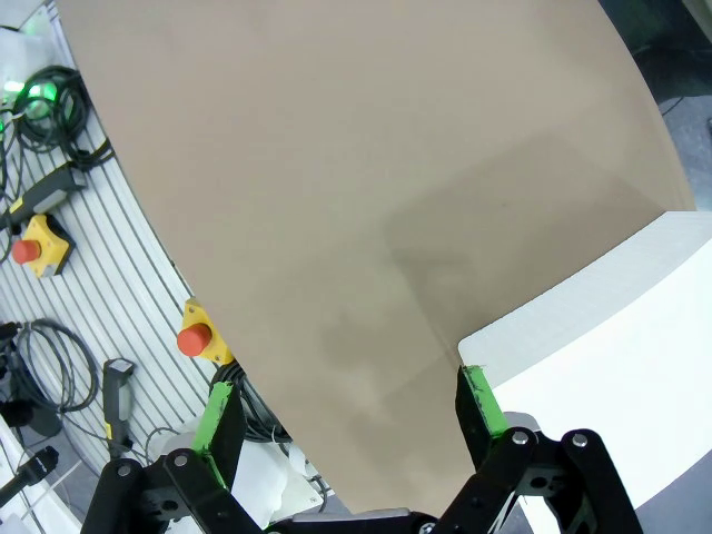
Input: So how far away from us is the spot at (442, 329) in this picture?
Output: 16.5 inches
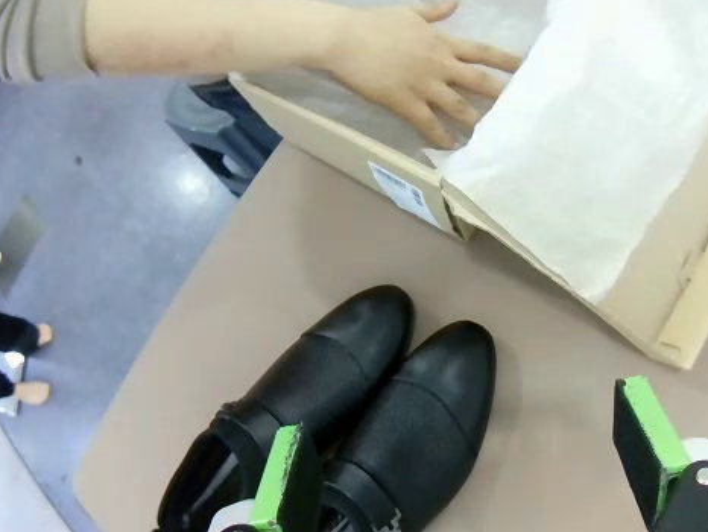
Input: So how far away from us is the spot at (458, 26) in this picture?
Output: 18.9 inches
